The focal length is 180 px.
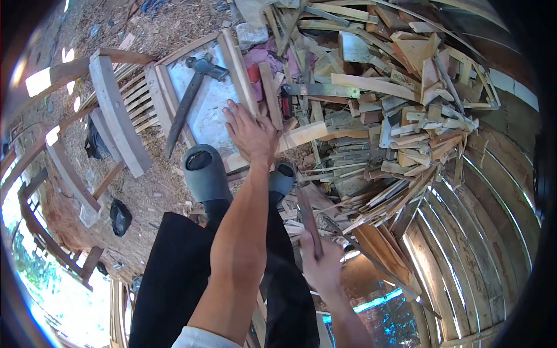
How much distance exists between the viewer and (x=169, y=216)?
0.883 ft

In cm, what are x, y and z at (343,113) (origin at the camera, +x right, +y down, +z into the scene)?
(25.9, -22.8, 60.8)

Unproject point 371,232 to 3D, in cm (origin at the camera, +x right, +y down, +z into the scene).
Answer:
(60.2, 35.9, 94.3)

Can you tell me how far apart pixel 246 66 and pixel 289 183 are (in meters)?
0.516

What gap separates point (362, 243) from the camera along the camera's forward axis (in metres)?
0.963

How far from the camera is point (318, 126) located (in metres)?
0.401

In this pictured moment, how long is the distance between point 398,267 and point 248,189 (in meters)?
1.036

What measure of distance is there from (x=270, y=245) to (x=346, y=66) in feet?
2.335

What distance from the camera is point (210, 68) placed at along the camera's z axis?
0.324 meters

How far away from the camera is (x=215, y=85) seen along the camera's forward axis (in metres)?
0.372

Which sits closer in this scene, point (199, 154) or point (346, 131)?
point (199, 154)

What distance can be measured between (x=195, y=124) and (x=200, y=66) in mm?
155

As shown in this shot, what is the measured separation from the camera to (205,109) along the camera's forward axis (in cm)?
40.0

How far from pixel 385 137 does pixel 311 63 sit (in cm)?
35.2

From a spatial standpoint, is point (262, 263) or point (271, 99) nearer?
point (262, 263)

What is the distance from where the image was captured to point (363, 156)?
65.5 centimetres

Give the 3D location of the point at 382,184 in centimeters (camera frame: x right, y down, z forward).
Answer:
(52.3, 4.7, 74.8)

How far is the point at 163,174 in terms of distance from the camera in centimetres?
71.2

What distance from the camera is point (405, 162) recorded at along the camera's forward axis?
1.493 feet

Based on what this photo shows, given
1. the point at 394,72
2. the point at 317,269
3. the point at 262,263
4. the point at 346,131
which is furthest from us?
the point at 346,131

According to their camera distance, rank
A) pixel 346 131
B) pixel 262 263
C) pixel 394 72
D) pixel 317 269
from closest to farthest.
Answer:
1. pixel 262 263
2. pixel 317 269
3. pixel 394 72
4. pixel 346 131

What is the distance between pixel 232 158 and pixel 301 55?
1.376ft

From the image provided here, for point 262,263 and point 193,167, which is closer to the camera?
point 262,263
